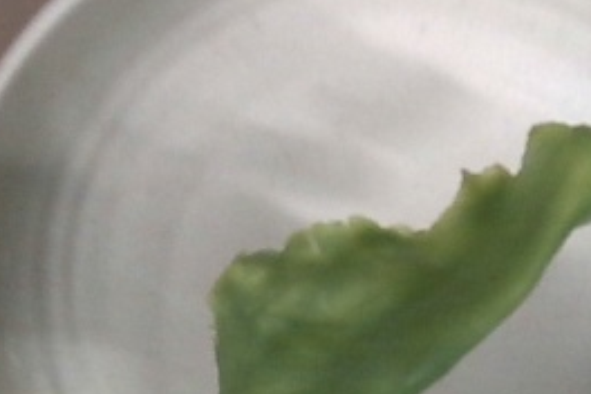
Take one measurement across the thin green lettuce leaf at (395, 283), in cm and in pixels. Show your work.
Physical size ~ 2.5 cm
Edges: (344, 223), (459, 357)
Apparent size = sqrt((459 - 344)**2 + (357 - 223)**2) = 177 px
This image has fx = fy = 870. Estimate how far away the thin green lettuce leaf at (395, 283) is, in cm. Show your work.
Depth = focal length * physical size / apparent size = 870 * 2.5 / 177 = 12.3 cm
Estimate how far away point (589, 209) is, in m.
0.129
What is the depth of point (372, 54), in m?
0.179
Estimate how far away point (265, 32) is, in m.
0.178
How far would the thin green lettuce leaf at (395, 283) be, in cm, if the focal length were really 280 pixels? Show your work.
Depth = focal length * physical size / apparent size = 280 * 2.5 / 177 = 4.0 cm
